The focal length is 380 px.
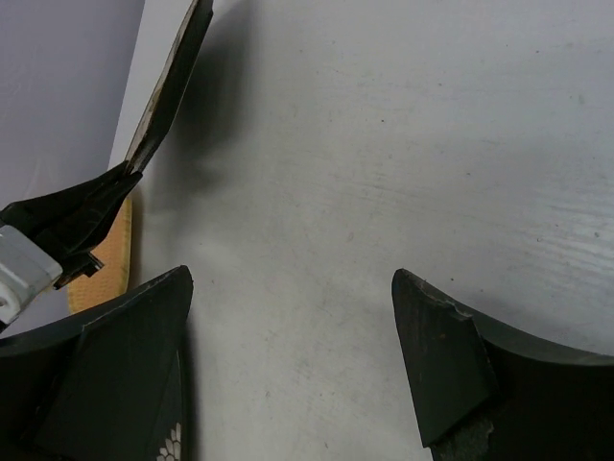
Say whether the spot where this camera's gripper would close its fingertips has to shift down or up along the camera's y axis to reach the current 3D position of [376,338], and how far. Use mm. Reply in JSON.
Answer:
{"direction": "down", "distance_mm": 53}

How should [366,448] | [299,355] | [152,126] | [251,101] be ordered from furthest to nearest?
[251,101] → [152,126] → [299,355] → [366,448]

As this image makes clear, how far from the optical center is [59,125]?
583 millimetres

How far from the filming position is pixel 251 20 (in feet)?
1.285

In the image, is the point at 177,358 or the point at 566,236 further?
the point at 177,358

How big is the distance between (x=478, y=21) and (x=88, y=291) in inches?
22.10

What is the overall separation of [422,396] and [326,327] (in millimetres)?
173

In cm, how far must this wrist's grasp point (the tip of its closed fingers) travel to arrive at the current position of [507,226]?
13.6

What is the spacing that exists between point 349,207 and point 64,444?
231 millimetres

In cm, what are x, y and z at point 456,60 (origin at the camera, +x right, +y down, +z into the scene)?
(9.6, -11.4, 24.1)

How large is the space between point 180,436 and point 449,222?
30.5 centimetres

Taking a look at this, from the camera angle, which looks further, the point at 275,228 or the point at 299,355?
the point at 275,228

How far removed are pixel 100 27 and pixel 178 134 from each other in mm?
298

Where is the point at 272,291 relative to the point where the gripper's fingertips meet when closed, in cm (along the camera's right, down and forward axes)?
(-2.3, 3.1, 17.5)

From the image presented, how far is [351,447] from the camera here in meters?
0.258

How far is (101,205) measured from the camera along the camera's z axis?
12.65 inches

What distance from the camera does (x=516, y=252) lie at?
206 millimetres

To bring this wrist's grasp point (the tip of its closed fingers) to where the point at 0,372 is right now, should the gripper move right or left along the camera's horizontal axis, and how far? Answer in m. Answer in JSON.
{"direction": "left", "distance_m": 0.042}

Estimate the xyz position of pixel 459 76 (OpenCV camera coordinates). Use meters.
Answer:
(0.097, -0.102, 0.239)

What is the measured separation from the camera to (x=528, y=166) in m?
0.207

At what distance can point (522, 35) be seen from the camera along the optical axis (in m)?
0.217

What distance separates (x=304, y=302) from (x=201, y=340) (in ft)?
0.474

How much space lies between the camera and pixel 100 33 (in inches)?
23.35

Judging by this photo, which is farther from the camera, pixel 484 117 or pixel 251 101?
pixel 251 101

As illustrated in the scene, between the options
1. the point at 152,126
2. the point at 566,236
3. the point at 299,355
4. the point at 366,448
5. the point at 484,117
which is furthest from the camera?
the point at 152,126

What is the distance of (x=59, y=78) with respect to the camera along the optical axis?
1.867 feet

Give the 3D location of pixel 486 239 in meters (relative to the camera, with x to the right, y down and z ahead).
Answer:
(0.104, 0.002, 0.217)
